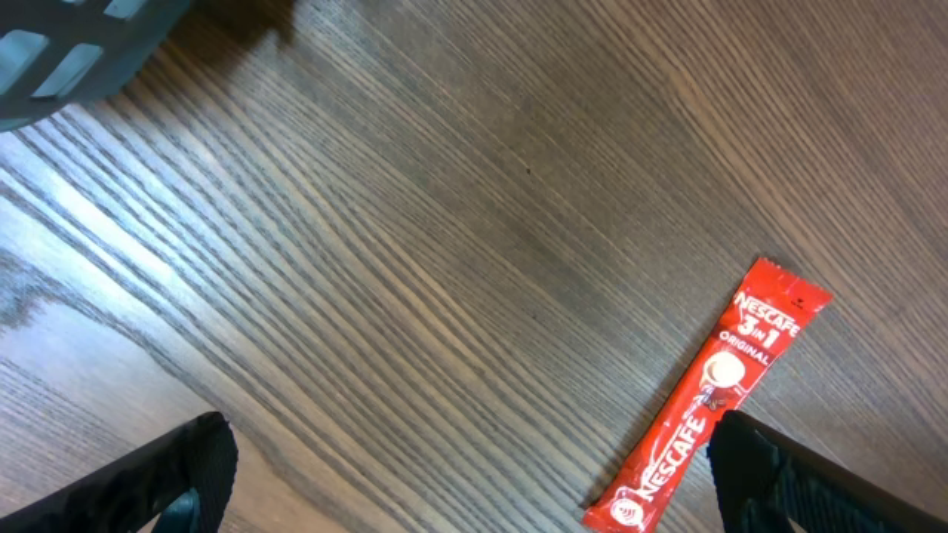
Question: Along the approach vector, what's the offset from the TCP to the packet at pixel (778, 302)?
Answer: 117 millimetres in the pointing direction.

Question: Relative to the gripper, how far over to the left or right is the packet at pixel (778, 302)?
Answer: Close to 137 millimetres right.

